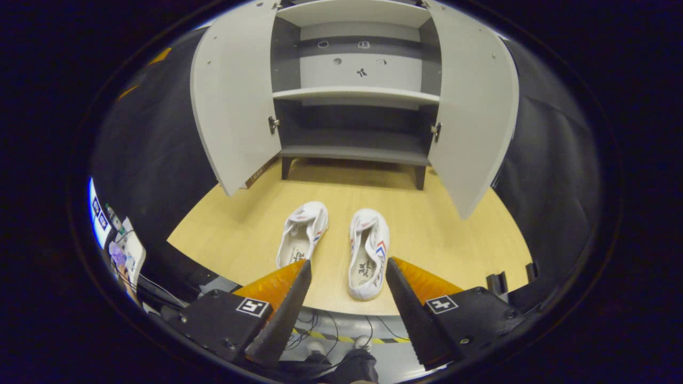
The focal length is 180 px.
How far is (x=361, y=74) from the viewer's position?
0.51 meters

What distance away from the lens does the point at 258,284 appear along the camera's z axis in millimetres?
94

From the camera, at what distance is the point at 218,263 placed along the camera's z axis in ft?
1.03

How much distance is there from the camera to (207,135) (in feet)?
0.75

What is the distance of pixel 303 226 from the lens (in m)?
0.38

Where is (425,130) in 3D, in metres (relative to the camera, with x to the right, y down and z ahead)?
(0.281, -0.254, 0.495)

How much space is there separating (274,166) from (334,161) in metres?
0.26

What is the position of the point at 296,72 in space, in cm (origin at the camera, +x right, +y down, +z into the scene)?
(-18.3, -56.0, 49.1)

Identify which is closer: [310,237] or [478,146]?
[478,146]

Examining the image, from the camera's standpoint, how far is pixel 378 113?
2.035ft

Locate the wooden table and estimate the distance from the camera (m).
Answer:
(459,251), 0.333 m

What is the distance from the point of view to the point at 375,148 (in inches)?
20.30

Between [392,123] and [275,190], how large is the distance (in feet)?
1.80

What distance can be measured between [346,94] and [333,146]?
19.7 centimetres

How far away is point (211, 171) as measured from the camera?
648mm

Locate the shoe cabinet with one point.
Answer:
(354,96)

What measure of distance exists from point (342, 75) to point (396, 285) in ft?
2.45

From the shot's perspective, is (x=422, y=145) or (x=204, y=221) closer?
(x=204, y=221)

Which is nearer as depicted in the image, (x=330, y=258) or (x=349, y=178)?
(x=330, y=258)
